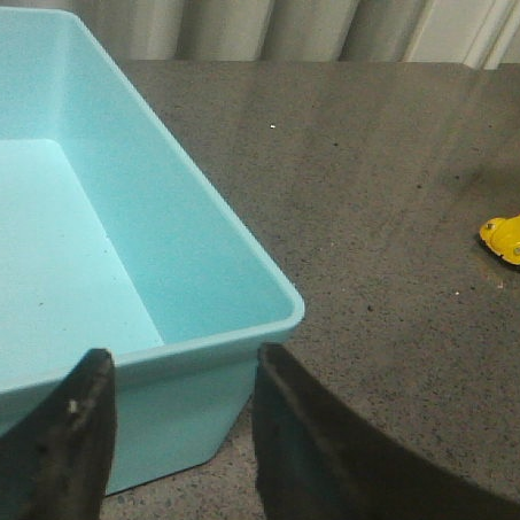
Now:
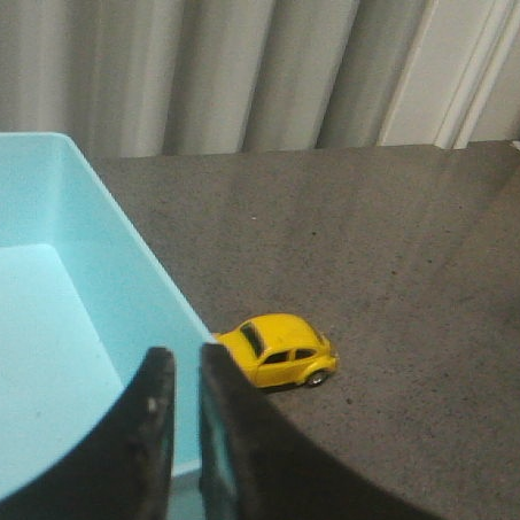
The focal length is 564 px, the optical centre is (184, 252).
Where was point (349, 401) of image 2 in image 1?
[370, 308]
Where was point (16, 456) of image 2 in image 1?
[18, 343]
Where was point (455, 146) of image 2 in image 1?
[485, 66]
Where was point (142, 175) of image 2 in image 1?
[154, 77]
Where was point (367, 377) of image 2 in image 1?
[390, 286]
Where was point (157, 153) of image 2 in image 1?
[170, 58]
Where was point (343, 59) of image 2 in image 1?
out of view
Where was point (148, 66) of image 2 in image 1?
out of view
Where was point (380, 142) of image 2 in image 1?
[407, 58]
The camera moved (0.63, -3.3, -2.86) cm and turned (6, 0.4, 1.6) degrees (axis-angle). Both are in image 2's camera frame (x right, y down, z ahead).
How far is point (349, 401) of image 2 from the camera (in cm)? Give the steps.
Same point in image 1: (370, 308)
Lens distortion: small
With the camera's turn undone = (370, 308) rotated by (-6, -0.4, -1.6) degrees = (371, 363)
Disparity in y = 363 - 401 = -38 px
Pixels from centre = 363 - 252 = 111 px
Depth = (focal length * move down - pixels from centre * move ahead) / disparity = (564 * (-3.3) - 111 * (-2.86)) / (-38) = (-1861.2 - (-317.46)) / (-38) = -1543.74 / (-38) = 40.6 cm
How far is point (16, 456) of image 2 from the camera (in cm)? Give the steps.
Same point in image 1: (18, 343)
Lens distortion: small
With the camera's turn undone = (18, 343) rotated by (-6, -0.4, -1.6) degrees = (13, 410)
Disparity in y = 410 - 456 = -46 px
Pixels from centre = 410 - 252 = 158 px
Depth = (focal length * move down - pixels from centre * move ahead) / disparity = (564 * (-3.3) - 158 * (-2.86)) / (-46) = (-1861.2 - (-451.88)) / (-46) = -1409.32 / (-46) = 30.6 cm
